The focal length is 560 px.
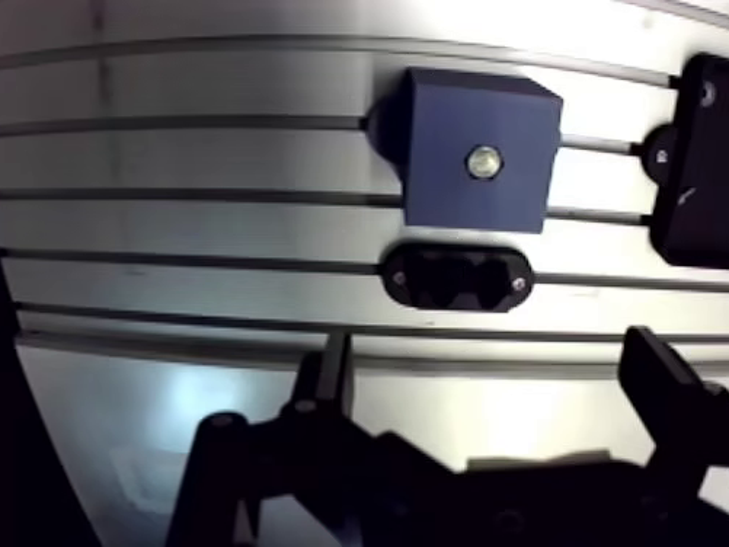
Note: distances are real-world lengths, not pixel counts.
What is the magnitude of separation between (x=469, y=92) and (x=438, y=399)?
0.820ft

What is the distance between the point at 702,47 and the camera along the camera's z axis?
0.962 feet

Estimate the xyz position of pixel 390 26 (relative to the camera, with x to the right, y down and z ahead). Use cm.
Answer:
(1.4, -14.4, 30.3)

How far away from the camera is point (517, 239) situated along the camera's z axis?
36.6 centimetres

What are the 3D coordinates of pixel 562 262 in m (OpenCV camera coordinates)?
(0.138, -0.008, 0.373)

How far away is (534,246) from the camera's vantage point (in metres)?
0.37

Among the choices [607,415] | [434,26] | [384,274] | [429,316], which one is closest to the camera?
[434,26]

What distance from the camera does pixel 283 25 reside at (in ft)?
1.00

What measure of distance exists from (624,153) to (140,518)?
1.836 ft

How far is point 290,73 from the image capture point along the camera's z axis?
320 mm

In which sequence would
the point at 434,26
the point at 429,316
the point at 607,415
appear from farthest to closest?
the point at 607,415 → the point at 429,316 → the point at 434,26

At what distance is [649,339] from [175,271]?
326mm

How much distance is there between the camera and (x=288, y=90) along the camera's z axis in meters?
0.32

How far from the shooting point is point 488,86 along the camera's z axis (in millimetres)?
266

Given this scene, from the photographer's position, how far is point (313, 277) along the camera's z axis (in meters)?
0.39

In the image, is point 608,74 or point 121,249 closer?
point 608,74

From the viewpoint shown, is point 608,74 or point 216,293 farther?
point 216,293

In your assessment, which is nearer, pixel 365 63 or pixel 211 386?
pixel 365 63

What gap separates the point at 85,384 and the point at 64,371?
0.02 m

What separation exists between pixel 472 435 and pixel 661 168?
0.847ft

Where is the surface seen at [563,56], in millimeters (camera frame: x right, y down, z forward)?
(120, -133, 306)

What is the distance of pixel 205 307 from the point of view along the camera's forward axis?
15.78 inches

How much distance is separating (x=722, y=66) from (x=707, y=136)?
5.0cm
